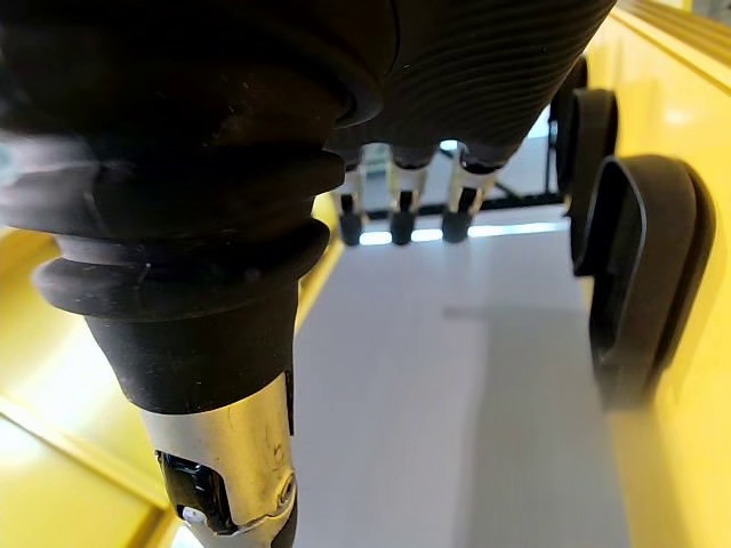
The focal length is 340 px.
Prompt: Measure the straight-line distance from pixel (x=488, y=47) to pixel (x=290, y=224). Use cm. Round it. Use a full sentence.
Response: As the crow flies, pixel (x=488, y=47) to pixel (x=290, y=224) is 5 centimeters.

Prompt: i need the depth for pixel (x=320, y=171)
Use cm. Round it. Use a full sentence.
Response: Pixel (x=320, y=171) has a depth from the camera of 7 centimeters.

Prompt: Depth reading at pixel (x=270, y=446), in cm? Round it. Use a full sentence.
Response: The range from the camera to pixel (x=270, y=446) is 8 centimeters.

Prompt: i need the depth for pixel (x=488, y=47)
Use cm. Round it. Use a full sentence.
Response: The camera is separated from pixel (x=488, y=47) by 7 centimeters.

